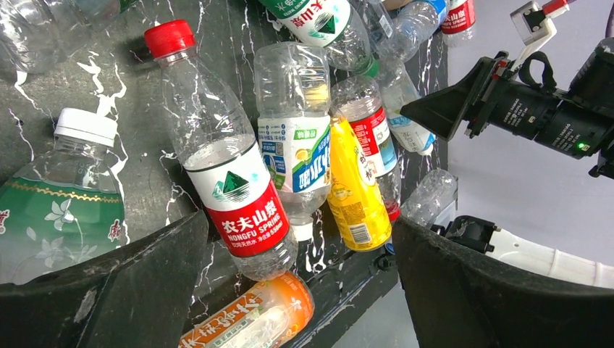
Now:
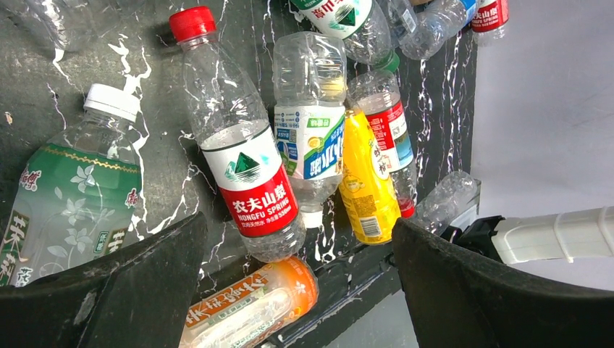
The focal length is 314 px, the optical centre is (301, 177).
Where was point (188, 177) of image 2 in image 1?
[172, 199]
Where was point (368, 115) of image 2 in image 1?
[351, 122]
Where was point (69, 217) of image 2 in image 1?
[46, 259]
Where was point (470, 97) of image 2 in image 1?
hidden
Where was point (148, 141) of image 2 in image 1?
[127, 164]
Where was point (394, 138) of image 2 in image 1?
[379, 143]
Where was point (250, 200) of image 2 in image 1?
[241, 219]
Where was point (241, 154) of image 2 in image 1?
[229, 172]
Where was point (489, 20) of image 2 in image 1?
[457, 22]
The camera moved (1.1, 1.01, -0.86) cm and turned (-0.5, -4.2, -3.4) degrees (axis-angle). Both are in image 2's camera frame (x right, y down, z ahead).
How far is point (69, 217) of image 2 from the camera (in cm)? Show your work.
Match in image 1: (46, 259)
Lens distortion: small
Corrected for the turn = (46, 259) rotated by (0.5, 4.2, 3.4) degrees = (79, 238)
Disparity in y = 238 - 217 = 21 px
Pixels from centre = 238 - 177 = 61 px
Depth = (focal length · move down - pixels from centre · move ahead) / disparity = (314 · 1.01 - 61 · (-0.86)) / 21 = (317.14 - (-52.46)) / 21 = 369.6 / 21 = 17.6 cm
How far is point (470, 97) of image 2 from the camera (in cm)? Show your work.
Match in image 1: hidden, so can't triangulate
Estimated depth ≈ 69.4 cm
